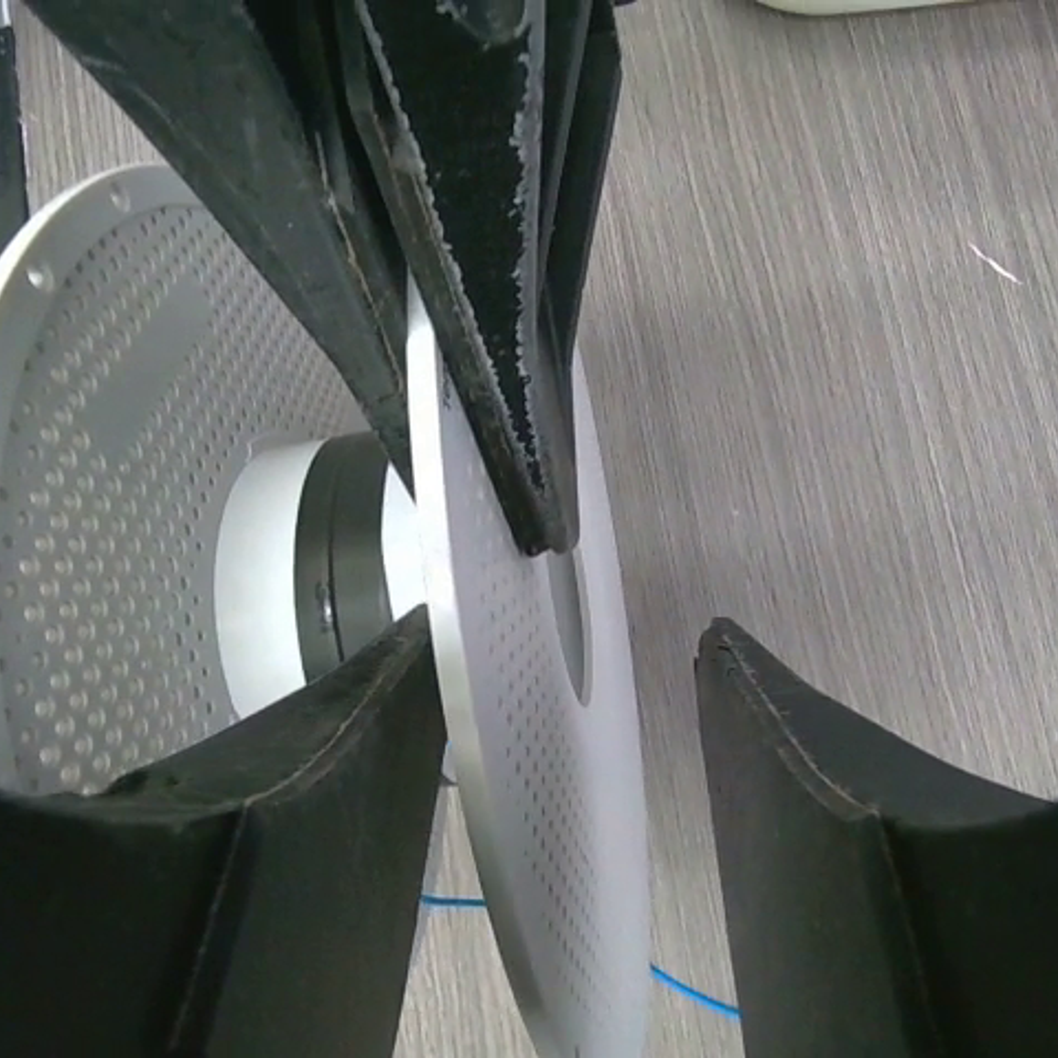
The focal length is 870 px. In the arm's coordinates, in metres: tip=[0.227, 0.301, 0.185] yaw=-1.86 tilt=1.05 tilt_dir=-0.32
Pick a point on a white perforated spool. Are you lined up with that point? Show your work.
White perforated spool: at (547, 759)
Spot straight below the gripper: (571, 632)
Error right in the image ~ -0.003 m
Error up in the image ~ -0.020 m
Image right, in the arm's axes = (cos(yaw), sin(yaw)) = (cos(-1.86), sin(-1.86)) = (-0.285, -0.958)
Image up, in the arm's axes = (-sin(yaw), cos(yaw)) = (0.958, -0.285)
Move = error right * image right + error up * image up = -0.003 * (-0.285, -0.958) + (-0.020) * (0.958, -0.285) = (-0.018, 0.009) m
New position = tip + move = (0.227, 0.301) + (-0.018, 0.009) = (0.209, 0.310) m
Length of the move = sqrt((-0.018)**2 + 0.009**2) = 0.02012 m
Lined up (within 0.02 m)? 0.02012 >= 0.02, so no
